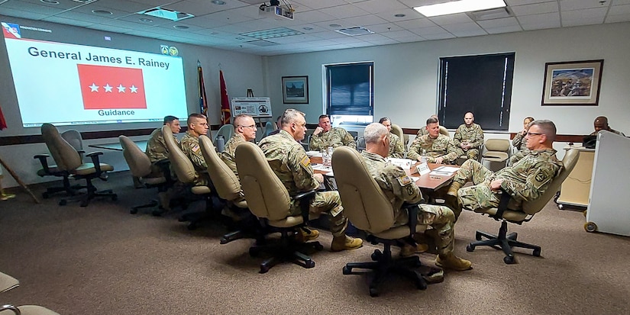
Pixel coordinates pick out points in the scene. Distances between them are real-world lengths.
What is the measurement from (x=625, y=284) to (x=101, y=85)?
7.15m

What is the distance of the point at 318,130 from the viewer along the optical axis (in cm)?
515

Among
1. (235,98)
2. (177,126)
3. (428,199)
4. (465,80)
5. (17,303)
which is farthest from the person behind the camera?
(235,98)

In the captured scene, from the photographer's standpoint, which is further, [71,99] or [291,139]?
[71,99]

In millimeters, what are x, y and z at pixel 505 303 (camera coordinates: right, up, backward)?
(1253, -957, -2162)

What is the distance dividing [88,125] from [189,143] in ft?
10.5

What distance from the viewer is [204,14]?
4559 mm

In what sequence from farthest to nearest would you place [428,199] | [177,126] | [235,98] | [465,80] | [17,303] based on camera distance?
[235,98], [465,80], [177,126], [428,199], [17,303]

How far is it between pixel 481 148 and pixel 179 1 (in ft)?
17.9

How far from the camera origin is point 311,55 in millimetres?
8031

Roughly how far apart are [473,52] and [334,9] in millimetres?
3283

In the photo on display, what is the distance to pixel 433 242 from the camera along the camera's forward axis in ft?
9.59

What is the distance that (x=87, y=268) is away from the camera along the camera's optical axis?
277 centimetres

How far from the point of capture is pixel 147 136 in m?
6.42

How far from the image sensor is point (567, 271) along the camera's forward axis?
8.43ft

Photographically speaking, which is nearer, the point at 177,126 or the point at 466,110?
the point at 177,126

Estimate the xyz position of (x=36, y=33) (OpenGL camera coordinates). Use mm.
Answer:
(-4211, 1880, -4977)

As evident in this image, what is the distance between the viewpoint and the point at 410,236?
7.98 feet

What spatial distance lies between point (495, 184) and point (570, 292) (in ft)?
2.81

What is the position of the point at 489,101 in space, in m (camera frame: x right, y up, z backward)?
(3.31, 1.05, -6.23)

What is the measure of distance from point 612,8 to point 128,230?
6474 millimetres

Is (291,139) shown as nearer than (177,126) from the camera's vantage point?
Yes

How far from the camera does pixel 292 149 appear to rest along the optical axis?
8.54 feet
